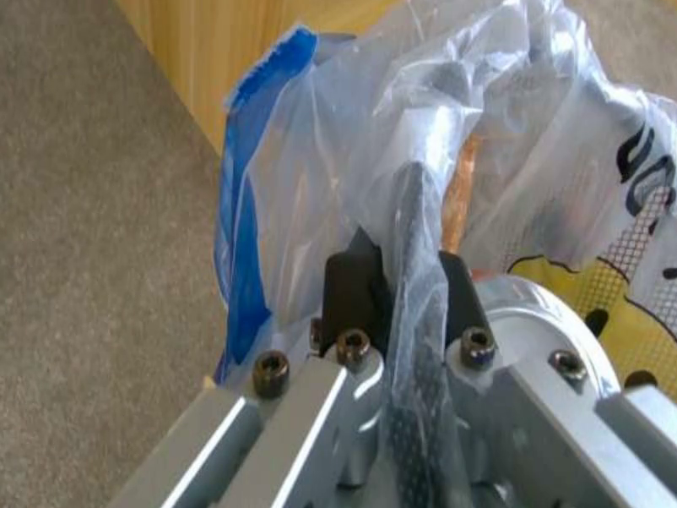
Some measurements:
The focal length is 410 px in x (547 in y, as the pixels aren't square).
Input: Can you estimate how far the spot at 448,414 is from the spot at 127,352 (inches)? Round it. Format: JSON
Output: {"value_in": 18}
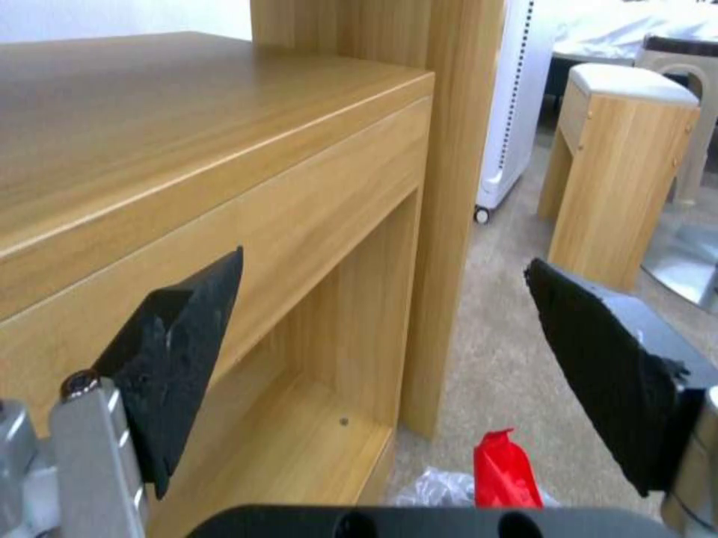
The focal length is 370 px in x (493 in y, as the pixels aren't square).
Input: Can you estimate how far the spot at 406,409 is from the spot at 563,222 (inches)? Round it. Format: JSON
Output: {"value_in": 29}
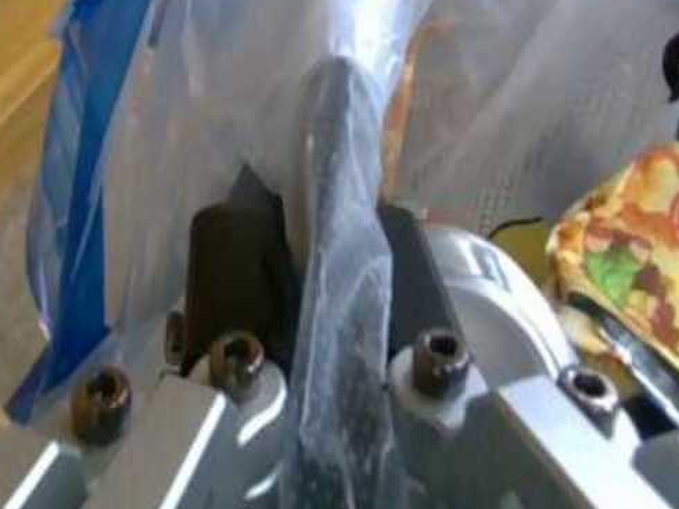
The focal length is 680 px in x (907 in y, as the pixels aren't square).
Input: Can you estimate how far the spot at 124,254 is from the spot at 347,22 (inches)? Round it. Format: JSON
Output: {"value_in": 3}
